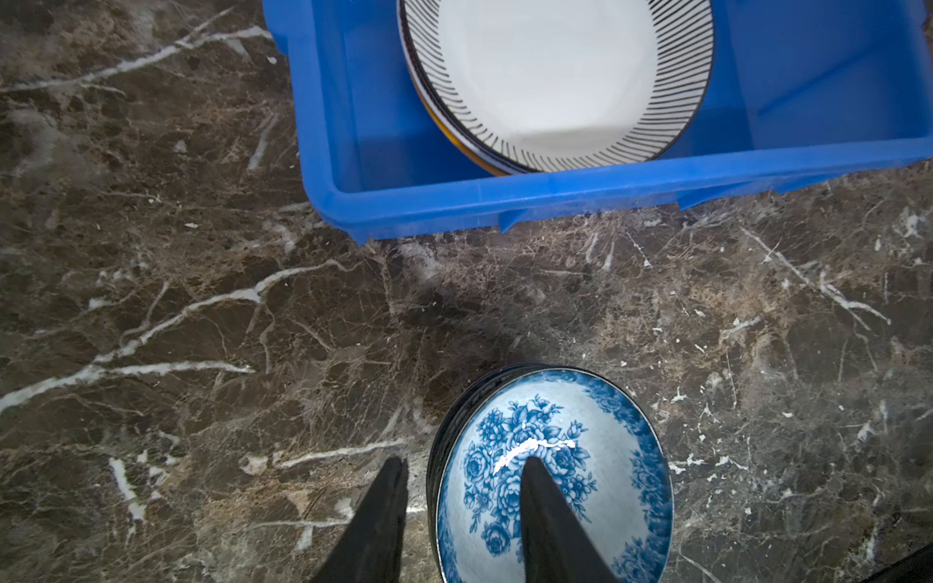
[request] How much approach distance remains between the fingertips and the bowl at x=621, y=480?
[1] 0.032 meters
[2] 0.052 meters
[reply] 2
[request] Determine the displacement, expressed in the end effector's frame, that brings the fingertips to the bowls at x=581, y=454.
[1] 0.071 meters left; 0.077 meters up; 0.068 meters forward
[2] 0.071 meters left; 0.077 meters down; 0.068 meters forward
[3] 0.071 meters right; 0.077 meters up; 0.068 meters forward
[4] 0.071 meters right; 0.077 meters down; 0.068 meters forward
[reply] 4
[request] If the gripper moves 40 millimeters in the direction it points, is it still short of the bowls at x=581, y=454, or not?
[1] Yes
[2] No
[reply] 1
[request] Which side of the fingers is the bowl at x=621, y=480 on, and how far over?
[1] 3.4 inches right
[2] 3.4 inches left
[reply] 1
